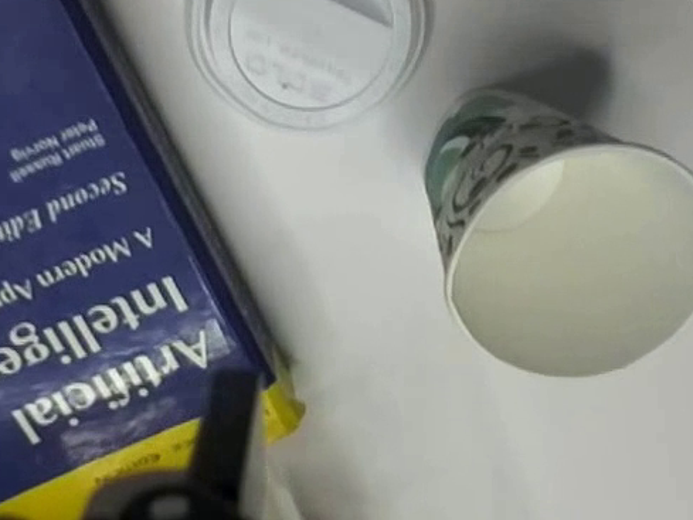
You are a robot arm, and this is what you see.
Input: What's the distance between the cup at pixel (574, 234) and the lid at pixel (308, 12)? Roughly is fine.
Output: 0.12 m
Input: Camera distance of the lid at pixel (308, 12)? Roughly is fine.
Output: 0.37 m
Input: Guess how far the cup at pixel (574, 234) is from the lens. Roughly is fine.
Output: 0.36 m
Input: how much behind point (125, 349) is point (411, 367)
Roughly is fine.
Output: 0.07 m
Input: how far is it point (125, 349) to point (685, 109)
Roughly is fine.
Output: 0.24 m
